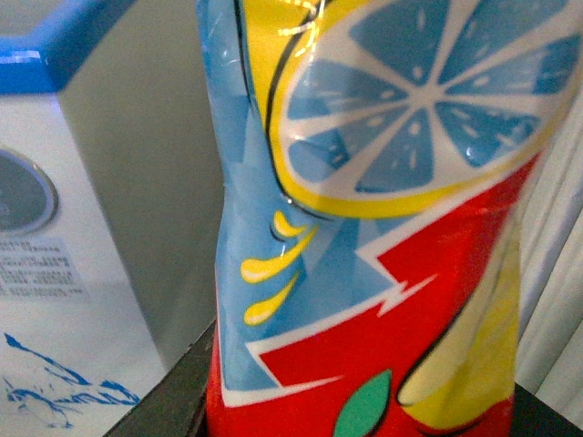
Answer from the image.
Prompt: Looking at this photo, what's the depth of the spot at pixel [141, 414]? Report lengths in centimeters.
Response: Around 6.4 centimeters.

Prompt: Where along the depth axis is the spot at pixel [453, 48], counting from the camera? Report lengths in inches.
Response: Around 2.2 inches.

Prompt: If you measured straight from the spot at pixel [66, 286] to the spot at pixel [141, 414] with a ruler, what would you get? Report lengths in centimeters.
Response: Around 22.6 centimeters.

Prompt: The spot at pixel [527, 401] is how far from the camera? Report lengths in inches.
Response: Around 2.7 inches.

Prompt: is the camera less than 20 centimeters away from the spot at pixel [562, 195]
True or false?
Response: False.

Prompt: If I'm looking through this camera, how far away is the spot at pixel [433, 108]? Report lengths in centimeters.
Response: Around 5.8 centimeters.

